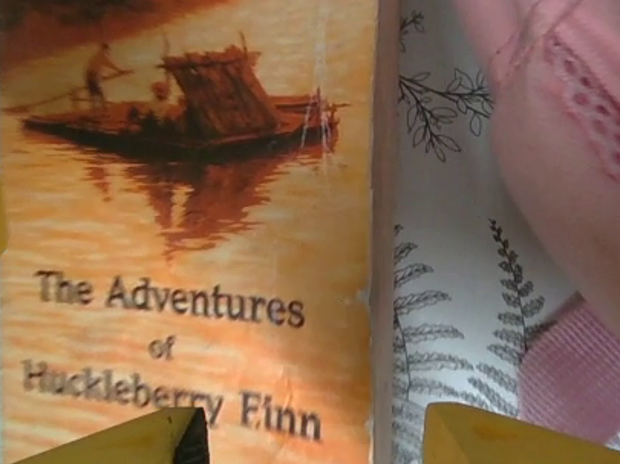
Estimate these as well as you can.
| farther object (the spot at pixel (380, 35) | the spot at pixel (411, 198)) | the spot at pixel (411, 198) |
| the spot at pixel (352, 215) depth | 12.2 cm |
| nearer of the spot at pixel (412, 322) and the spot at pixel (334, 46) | the spot at pixel (334, 46) |
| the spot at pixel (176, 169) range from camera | 13.9 cm |
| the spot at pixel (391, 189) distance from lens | 14.1 cm |
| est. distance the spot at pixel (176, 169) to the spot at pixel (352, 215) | 4.5 cm |
